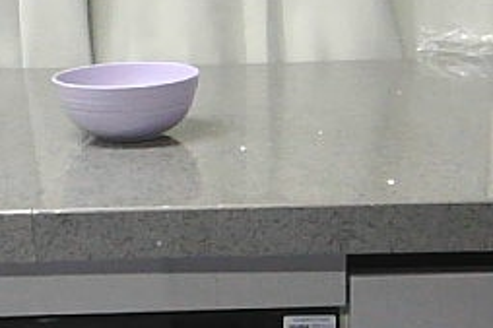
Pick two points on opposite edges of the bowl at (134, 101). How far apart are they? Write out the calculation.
Physical size ≈ 11.6 cm
Edges: (61, 101), (191, 101)
Apparent size = 191 - 61 = 130 px
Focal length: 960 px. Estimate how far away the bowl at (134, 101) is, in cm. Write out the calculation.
Depth = focal length * physical size / apparent size = 960 * 11.6 / 130 = 85.7 cm
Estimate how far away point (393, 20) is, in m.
1.27
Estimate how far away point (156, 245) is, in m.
0.70
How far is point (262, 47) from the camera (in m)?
1.29
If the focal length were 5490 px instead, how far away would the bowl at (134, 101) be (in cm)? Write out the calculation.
Depth = focal length * physical size / apparent size = 5490 * 11.6 / 130 = 489.9 cm
